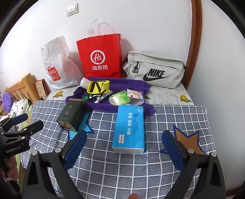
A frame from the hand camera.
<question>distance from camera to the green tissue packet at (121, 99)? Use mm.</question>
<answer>386 mm</answer>
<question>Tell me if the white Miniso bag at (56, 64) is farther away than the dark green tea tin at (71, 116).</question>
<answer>Yes</answer>
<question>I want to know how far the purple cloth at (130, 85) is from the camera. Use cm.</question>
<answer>50.2 cm</answer>
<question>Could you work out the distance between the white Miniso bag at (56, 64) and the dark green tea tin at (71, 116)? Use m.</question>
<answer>0.329 m</answer>
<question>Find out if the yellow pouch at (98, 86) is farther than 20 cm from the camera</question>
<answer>Yes</answer>
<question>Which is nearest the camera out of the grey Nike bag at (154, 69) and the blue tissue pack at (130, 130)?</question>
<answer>The blue tissue pack</answer>
